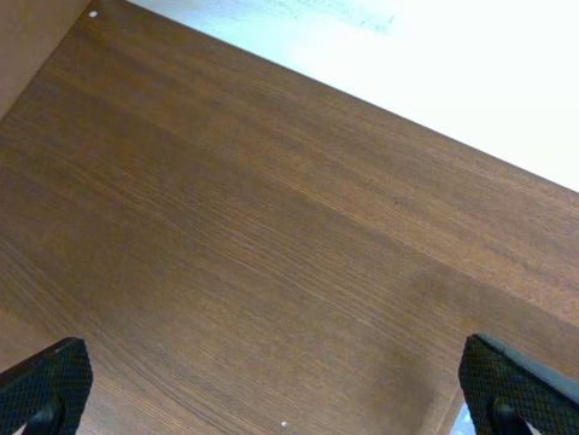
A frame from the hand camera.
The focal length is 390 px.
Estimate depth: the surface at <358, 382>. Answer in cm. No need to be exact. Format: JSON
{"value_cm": 41}
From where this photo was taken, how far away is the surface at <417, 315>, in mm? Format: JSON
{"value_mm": 432}
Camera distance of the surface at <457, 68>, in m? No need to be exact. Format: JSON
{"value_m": 0.39}
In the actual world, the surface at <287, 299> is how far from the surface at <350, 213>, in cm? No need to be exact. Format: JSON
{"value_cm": 12}
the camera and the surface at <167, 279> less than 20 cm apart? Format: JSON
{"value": false}
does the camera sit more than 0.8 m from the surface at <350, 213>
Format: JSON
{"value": false}
